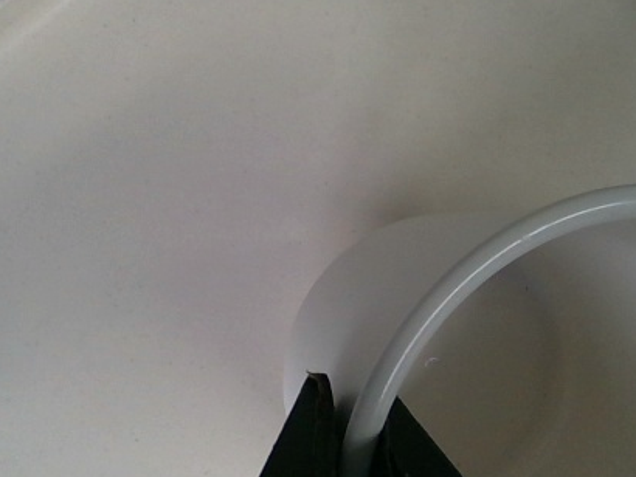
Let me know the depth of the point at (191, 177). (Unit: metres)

roughly 0.191 m

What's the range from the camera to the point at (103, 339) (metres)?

roughly 0.184 m

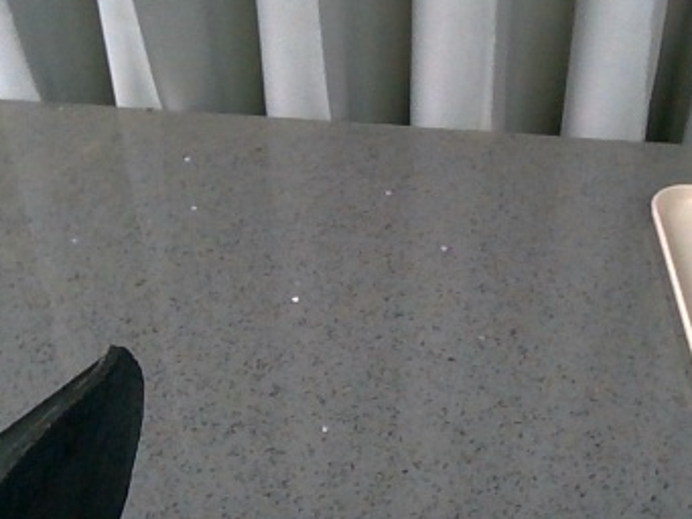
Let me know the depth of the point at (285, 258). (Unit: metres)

roughly 0.535 m

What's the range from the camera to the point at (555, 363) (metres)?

roughly 0.444 m

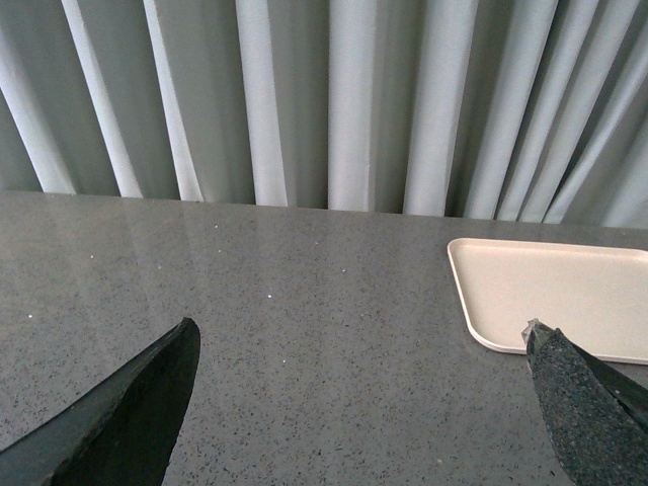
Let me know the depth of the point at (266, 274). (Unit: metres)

roughly 0.530 m

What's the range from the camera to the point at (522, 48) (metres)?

roughly 0.524 m

